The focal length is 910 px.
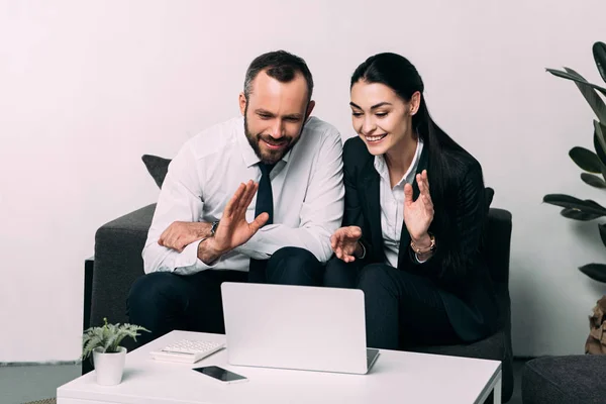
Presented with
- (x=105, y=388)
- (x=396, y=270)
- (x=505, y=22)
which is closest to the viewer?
(x=105, y=388)

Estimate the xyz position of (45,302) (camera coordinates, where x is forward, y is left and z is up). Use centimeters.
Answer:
(360, 102, -40)

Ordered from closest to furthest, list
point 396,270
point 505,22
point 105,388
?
point 105,388, point 396,270, point 505,22

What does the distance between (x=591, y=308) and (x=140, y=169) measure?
188 centimetres

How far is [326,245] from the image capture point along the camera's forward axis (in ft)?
8.96

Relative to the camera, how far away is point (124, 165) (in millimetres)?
3586

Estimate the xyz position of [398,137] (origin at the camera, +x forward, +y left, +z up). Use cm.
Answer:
(266, -28, 19)

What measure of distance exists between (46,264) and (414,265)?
1.65m

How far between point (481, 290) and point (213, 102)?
143 centimetres

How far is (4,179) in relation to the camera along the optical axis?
354cm

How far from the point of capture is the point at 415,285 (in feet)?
8.26

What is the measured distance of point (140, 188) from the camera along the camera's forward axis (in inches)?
142

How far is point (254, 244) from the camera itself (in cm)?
274

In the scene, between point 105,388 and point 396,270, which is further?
point 396,270

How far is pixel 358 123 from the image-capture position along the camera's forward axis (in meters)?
2.66

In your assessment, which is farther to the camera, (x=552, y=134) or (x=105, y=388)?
(x=552, y=134)

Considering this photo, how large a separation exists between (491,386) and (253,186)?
34.6 inches

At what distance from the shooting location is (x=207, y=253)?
259 cm

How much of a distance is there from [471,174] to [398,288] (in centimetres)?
43

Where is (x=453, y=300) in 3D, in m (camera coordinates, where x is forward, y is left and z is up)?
(2.57, -0.43, -0.28)

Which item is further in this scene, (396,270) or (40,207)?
(40,207)

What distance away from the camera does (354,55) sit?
140 inches

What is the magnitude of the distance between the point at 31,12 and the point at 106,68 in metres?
0.34
